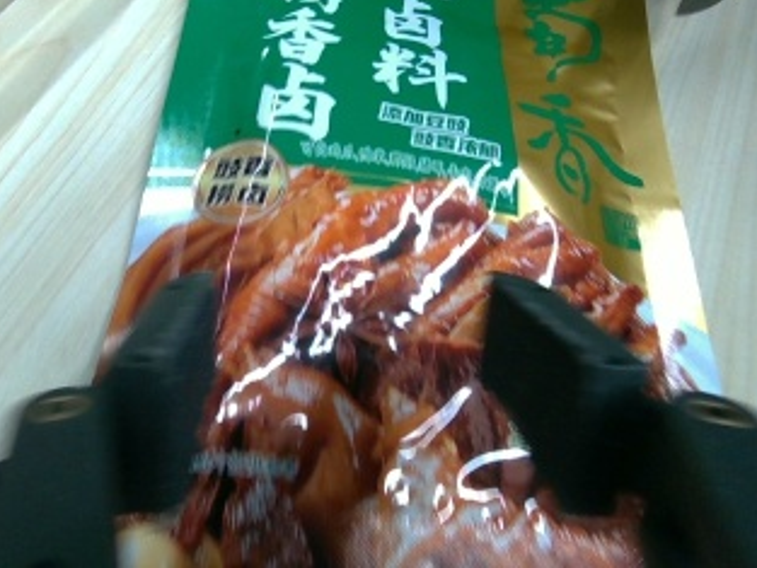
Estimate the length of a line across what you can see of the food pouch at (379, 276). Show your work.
True size ≈ 16.6 cm
Opposite edges: (126, 276), (695, 276)
Size in the image = 695 - 126 = 569 px
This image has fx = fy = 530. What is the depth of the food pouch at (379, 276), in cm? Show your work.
Distance from the camera = focal length × true size / size in the image = 530 × 16.6 / 569 = 15.5 cm
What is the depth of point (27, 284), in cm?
13.2
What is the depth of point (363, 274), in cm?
13.6
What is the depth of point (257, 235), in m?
0.137
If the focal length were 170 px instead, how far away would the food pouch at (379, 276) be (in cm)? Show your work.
Distance from the camera = focal length × true size / size in the image = 170 × 16.6 / 569 = 5.0 cm
